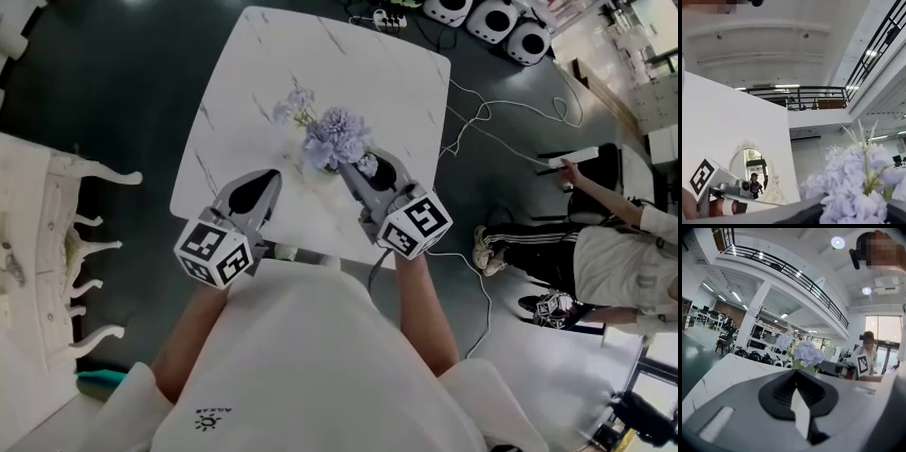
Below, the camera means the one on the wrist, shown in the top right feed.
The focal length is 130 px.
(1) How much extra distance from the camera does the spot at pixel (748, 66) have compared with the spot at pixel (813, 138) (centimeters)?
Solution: 237
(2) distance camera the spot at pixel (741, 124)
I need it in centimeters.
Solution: 173
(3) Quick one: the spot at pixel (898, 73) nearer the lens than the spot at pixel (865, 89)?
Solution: Yes.
